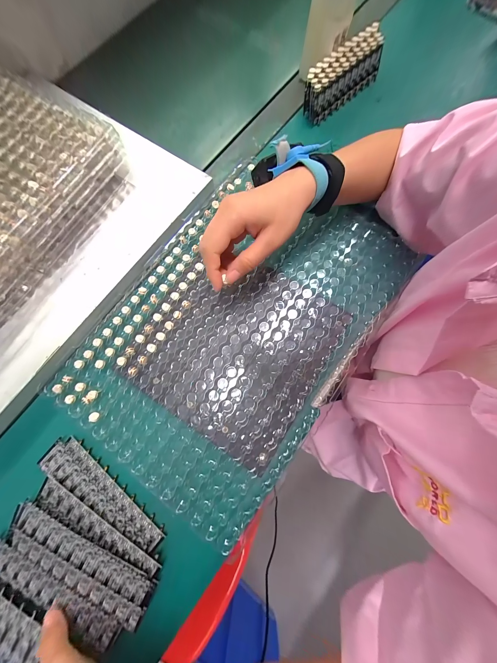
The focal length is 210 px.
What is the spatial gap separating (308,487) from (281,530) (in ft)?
0.741

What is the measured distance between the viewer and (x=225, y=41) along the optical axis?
45.0cm

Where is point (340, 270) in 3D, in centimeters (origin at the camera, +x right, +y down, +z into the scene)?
(12.7, -8.5, 29.1)

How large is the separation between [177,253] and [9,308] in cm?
23.4

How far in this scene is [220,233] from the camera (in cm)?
17.9

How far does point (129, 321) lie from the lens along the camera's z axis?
27.8 cm

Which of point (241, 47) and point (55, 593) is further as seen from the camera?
point (241, 47)

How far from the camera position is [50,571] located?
0.721 feet

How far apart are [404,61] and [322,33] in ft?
0.695

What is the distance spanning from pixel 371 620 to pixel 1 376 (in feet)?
1.546

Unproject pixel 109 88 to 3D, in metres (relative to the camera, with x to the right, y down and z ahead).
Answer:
(-0.492, -0.861, 0.748)

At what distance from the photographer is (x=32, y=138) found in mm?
274

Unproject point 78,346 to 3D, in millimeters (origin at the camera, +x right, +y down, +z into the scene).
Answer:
(-218, 20, 270)

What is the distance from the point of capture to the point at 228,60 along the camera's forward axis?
49.9 centimetres

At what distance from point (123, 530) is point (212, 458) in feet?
0.406

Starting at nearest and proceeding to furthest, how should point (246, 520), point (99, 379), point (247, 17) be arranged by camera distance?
point (246, 520) → point (99, 379) → point (247, 17)

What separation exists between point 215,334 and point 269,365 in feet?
0.265

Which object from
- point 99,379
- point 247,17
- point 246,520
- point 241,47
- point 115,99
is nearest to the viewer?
point 246,520

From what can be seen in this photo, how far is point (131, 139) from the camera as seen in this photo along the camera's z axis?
317mm

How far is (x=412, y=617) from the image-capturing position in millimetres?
171

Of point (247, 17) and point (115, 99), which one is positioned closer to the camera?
point (247, 17)

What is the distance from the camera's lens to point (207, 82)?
60.6cm

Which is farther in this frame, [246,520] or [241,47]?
[241,47]
